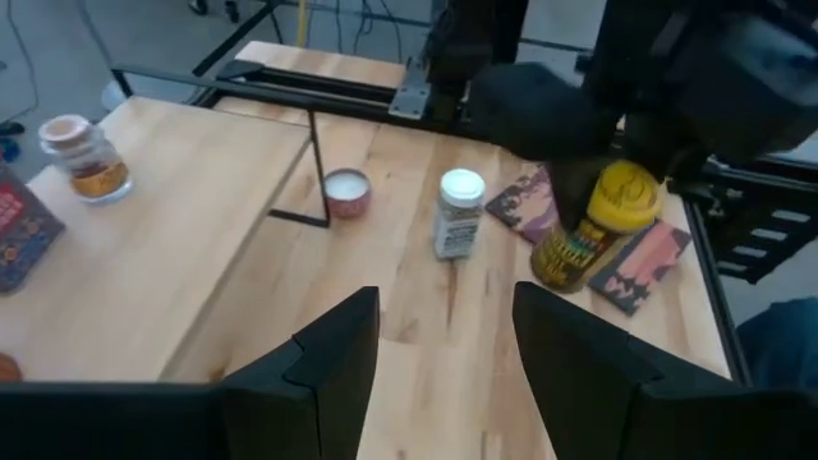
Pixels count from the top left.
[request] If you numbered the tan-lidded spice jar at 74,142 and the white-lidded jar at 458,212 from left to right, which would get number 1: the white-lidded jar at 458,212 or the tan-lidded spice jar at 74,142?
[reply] The tan-lidded spice jar.
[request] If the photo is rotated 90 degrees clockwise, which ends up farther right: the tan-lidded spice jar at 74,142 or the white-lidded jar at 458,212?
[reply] The tan-lidded spice jar.
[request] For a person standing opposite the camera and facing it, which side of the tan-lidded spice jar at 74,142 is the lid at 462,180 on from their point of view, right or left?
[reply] Left.
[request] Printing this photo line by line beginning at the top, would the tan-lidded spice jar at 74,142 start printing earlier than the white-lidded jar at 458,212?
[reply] Yes.
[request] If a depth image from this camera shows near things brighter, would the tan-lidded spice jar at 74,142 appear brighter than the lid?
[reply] Yes.
